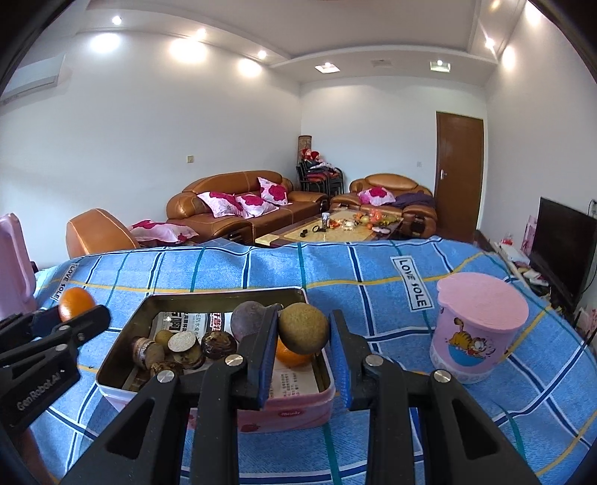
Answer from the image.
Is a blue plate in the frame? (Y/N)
N
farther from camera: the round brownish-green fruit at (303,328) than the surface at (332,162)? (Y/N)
N
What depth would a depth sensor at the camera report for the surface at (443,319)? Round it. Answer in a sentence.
The range from the camera to the surface at (443,319) is 0.2 m.
